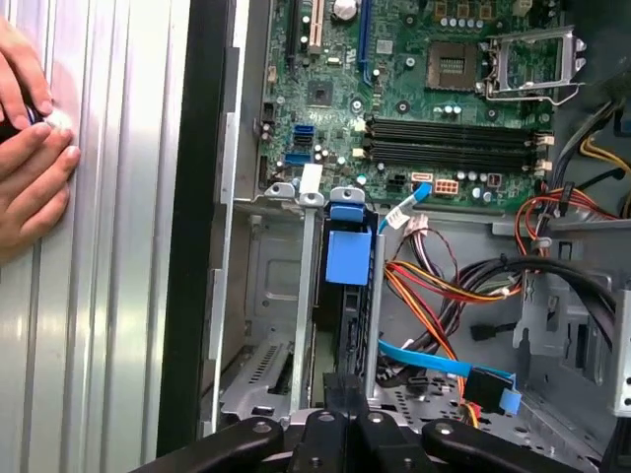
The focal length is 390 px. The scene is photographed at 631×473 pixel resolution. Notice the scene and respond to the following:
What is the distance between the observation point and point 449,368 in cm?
23.6

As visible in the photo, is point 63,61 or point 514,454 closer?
point 514,454

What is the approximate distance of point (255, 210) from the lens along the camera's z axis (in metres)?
0.28

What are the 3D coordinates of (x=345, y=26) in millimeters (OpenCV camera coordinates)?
(26, -186, 334)

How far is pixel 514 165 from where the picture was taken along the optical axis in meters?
0.32

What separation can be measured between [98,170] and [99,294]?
118mm

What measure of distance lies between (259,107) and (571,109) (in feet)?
0.88

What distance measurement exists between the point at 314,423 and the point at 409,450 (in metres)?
0.03

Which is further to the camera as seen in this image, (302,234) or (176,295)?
(302,234)

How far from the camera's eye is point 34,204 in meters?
0.35

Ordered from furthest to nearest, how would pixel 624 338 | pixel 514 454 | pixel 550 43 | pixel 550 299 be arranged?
pixel 550 43 > pixel 550 299 > pixel 624 338 > pixel 514 454

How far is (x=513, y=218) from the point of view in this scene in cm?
33.5

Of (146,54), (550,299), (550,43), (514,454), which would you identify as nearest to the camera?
(514,454)

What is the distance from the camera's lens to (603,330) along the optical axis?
8.76 inches

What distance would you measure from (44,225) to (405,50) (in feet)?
1.18

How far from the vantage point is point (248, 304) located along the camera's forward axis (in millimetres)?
355

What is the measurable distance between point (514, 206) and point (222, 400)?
0.895ft

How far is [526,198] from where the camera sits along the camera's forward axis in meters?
0.33

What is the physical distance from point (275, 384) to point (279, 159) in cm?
18.6

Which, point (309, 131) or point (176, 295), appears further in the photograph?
point (309, 131)

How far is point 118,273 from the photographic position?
36.8 centimetres

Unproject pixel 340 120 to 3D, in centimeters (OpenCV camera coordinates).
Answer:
(2.2, -10.4, 33.5)

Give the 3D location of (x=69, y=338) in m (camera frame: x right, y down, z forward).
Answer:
(-0.237, 0.094, 0.372)
